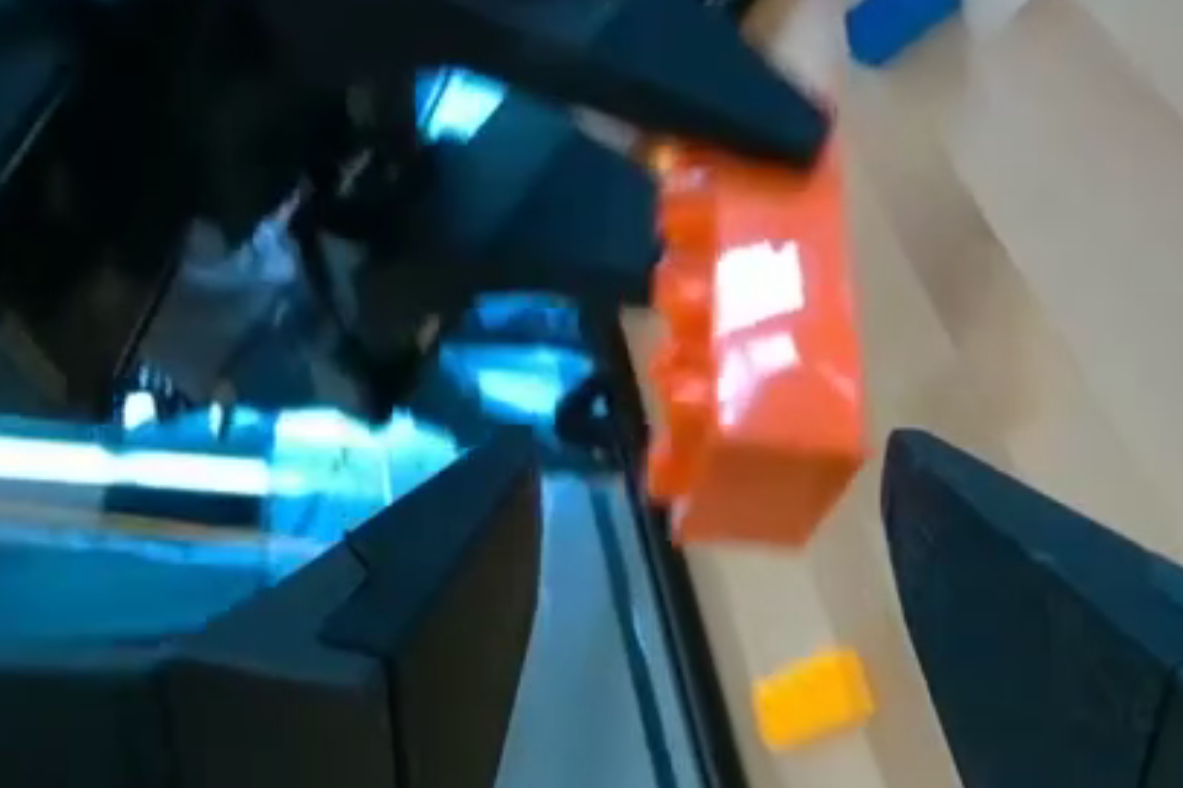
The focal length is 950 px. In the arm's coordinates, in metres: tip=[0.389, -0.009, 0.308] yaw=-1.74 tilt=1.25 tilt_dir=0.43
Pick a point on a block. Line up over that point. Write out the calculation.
Block: at (760, 356)
Going straight down, the gripper lands at: (780, 484)
Gap right in the picture ≈ 0.002 m
Gap up in the picture ≈ 0.016 m
Picture right, in the arm's axes = (cos(yaw), sin(yaw)) = (cos(-1.74), sin(-1.74)) = (-0.168, -0.986)
Picture up, in the arm's axes = (-sin(yaw), cos(yaw)) = (0.986, -0.168)
Move = gap right × picture right + gap up × picture up = 0.002 × (-0.168, -0.986) + 0.016 × (0.986, -0.168) = (0.015, -0.005) m
Target = tip + move = (0.389, -0.009) + (0.015, -0.005) = (0.404, -0.014) m
Distance to move = √(0.015² + (-0.005)²) = 0.016 m
Lined up to begin with (within 0.02 m)? 0.016 < 0.02, so yes
